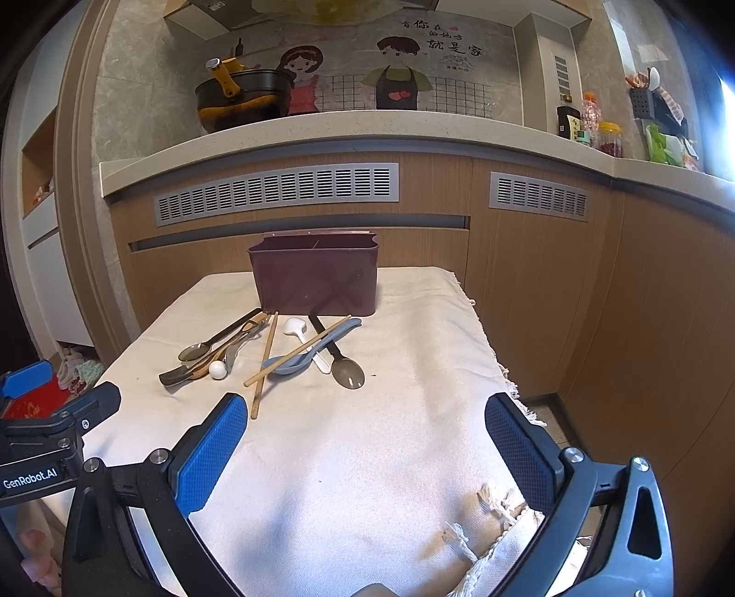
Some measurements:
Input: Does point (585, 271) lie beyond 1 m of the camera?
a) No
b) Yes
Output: a
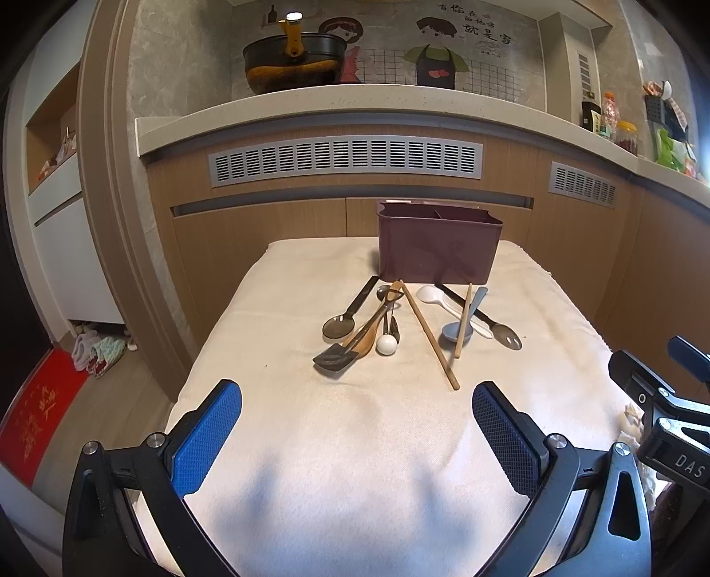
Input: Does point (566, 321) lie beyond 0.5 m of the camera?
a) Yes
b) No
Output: b
